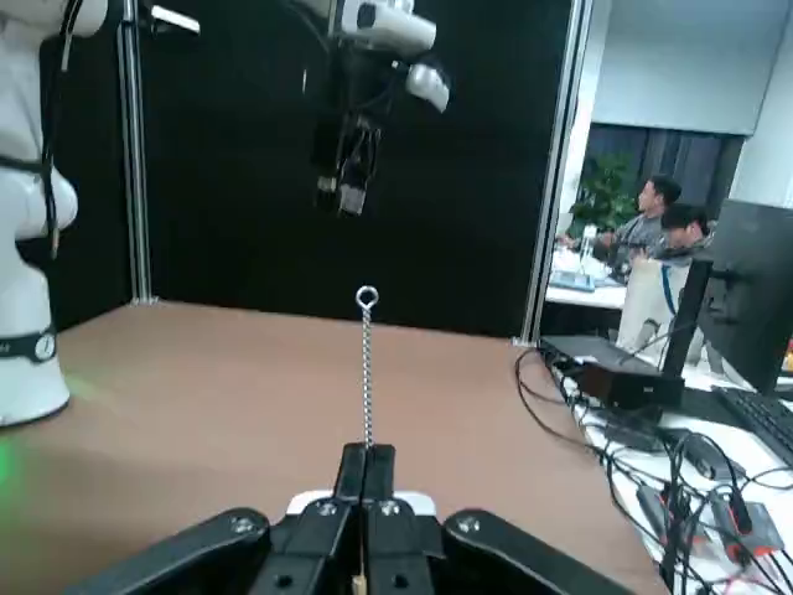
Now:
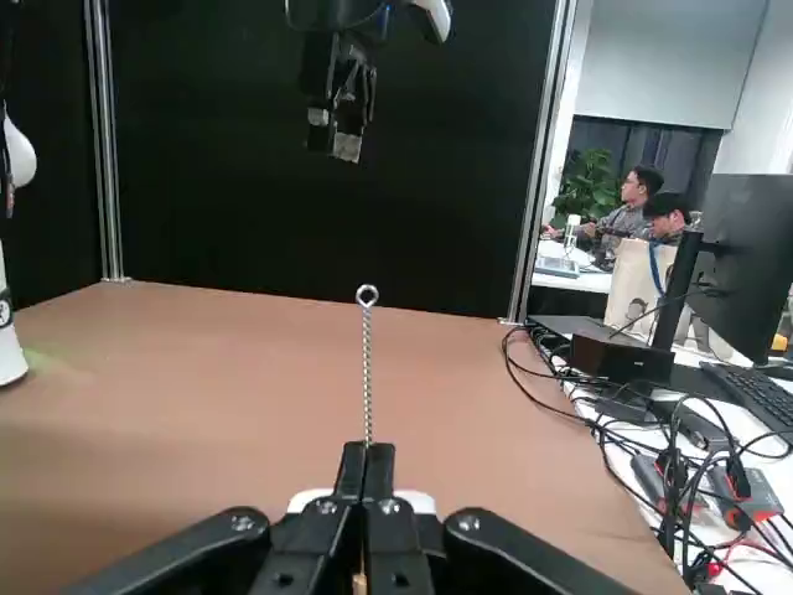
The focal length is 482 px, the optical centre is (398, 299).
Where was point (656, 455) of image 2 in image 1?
[661, 487]
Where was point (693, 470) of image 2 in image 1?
[697, 502]
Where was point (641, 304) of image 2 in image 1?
[653, 325]
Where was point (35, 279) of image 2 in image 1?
[72, 303]
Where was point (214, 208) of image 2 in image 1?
[237, 233]
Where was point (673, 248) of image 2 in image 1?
[685, 270]
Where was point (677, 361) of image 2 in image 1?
[688, 385]
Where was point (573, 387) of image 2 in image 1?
[583, 412]
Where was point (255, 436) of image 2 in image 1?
[278, 464]
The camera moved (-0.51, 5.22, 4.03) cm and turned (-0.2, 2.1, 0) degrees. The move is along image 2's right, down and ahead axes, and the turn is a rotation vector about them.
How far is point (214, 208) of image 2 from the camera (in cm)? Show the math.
Same point in image 1: (237, 233)
Lens distortion: small
With the camera's turn undone = (237, 233) rotated by (0.2, -2.1, 0) degrees = (217, 230)
Parallax in y = 230 - 208 = 22 px
Pixels from centre = 230 - 299 = -69 px
Depth = (focal length · move down - pixels from centre · move ahead) / parallax = (482 · 5.22 - (-69) · 4.03) / 22 = (2516.04 - (-278.07)) / 22 = 2794.11 / 22 = 127.0 cm
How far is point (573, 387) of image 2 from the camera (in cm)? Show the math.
Same point in image 1: (583, 412)
Lens distortion: small
With the camera's turn undone = (583, 412) rotated by (0.2, -2.1, 0) degrees = (563, 409)
Parallax in y = 409 - 387 = 22 px
Pixels from centre = 409 - 299 = 110 px
Depth = (focal length · move down - pixels from centre · move ahead) / parallax = (482 · 5.22 - 110 · 4.03) / 22 = (2516.04 - 443.3) / 22 = 2072.74 / 22 = 94.2 cm
